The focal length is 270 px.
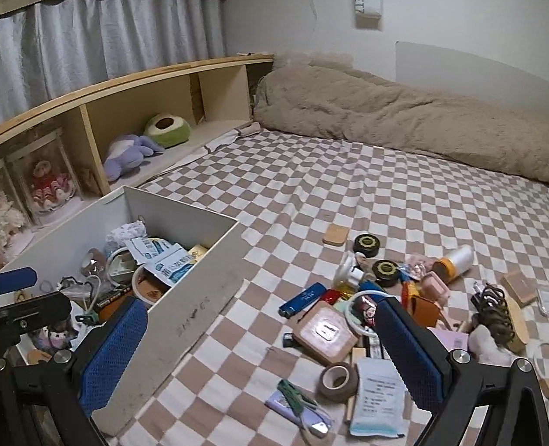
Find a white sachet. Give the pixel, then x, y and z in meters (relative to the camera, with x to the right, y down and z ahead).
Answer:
[377, 406], at (0.113, 0.196, 0.224)

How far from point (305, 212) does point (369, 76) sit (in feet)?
2.534

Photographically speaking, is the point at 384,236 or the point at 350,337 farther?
the point at 384,236

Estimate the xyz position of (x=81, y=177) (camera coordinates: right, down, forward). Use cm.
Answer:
(-51.4, -12.3, 57.7)

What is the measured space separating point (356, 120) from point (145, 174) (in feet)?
2.410

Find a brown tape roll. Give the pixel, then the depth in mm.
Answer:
(339, 382), 247 mm

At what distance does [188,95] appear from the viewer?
3.418 feet

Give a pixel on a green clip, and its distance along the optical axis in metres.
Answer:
(297, 403), 0.238 metres

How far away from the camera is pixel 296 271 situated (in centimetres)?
44.0

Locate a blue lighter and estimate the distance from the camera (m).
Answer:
[301,299], 0.378 m

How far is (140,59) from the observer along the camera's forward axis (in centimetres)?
81.7

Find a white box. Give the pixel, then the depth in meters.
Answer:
(190, 301), 0.285 meters

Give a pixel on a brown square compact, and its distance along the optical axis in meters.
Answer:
[325,332], 0.312 meters

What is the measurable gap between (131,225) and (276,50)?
112.0 centimetres

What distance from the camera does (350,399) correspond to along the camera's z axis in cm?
23.9

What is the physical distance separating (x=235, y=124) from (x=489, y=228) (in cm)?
95.0

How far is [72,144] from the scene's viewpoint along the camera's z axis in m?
0.521

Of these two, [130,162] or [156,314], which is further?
[130,162]

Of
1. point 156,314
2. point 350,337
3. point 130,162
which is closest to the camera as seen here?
point 156,314

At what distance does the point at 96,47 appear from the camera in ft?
2.109

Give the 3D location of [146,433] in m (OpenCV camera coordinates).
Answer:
(-0.137, 0.232, 0.202)

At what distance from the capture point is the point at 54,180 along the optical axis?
20.54 inches

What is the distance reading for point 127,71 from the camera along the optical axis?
2.601 feet
